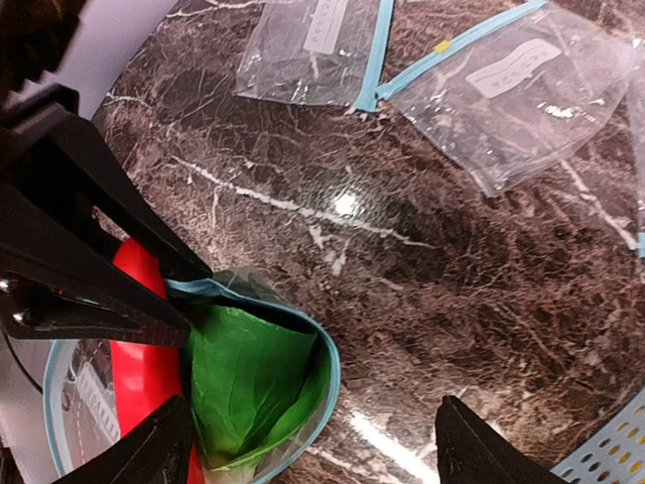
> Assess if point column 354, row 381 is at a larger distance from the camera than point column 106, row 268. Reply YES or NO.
YES.
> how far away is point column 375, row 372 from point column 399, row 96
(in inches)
~8.2 inches.
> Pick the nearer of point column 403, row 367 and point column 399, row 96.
Point column 403, row 367.
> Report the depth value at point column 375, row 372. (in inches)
~8.7 inches.
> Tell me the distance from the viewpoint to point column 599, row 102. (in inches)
~7.5 inches.
